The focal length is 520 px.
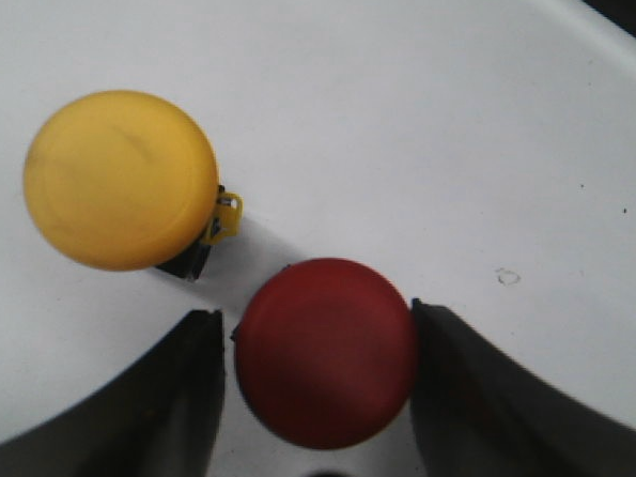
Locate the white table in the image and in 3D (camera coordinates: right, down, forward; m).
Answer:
(420,118), at (0.039, -0.046, 0.199)

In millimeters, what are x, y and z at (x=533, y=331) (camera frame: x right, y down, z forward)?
(79, 34, 196)

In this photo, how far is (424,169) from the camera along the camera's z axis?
0.197 metres

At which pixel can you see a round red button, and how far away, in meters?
(325, 352), 0.106 meters

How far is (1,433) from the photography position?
0.535 ft

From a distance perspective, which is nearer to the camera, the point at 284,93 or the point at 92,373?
the point at 92,373

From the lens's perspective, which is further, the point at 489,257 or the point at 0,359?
the point at 489,257

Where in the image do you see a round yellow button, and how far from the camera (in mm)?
(122, 179), 106 mm

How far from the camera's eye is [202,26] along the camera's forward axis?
7.48 inches

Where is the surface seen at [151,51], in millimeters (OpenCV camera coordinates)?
(-60, -67, 186)

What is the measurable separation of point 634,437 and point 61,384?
6.20 inches

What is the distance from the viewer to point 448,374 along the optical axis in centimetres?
9.9

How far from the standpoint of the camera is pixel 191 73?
18.7 cm

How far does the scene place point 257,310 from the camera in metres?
0.109

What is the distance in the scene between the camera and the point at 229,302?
0.180 meters

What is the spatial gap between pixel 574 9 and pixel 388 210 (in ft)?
0.390

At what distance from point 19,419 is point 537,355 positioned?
0.175m

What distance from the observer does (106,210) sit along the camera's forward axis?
0.343 feet

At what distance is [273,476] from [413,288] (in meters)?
0.079

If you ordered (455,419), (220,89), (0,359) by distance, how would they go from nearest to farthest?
(455,419) → (0,359) → (220,89)
